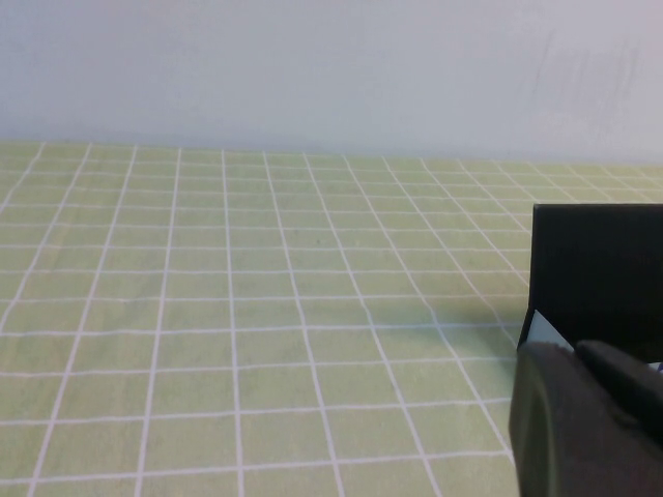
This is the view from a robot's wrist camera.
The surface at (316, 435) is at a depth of 14.1 inches.
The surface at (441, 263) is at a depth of 21.6 inches.
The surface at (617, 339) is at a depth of 16.6 inches.
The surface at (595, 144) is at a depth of 31.9 inches.
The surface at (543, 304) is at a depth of 16.2 inches.
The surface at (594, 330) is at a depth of 16.5 inches.
